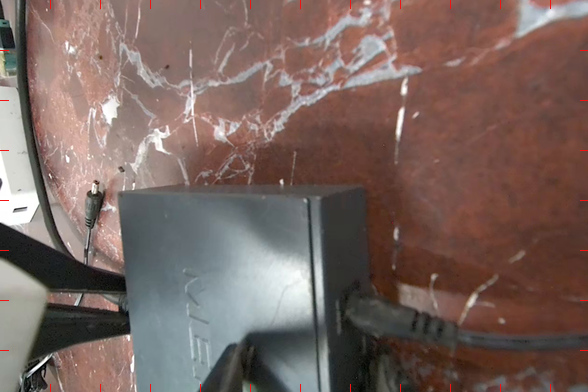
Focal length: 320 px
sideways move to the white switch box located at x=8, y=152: left: 23.7 cm
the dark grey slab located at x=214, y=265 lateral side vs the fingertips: left
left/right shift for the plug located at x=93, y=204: left: 12.7 cm
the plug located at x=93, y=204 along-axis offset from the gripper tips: 10.9 cm
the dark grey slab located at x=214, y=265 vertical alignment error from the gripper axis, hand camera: up: 2.1 cm
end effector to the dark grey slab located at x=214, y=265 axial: 1.5 cm
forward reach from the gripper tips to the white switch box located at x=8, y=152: 18.2 cm
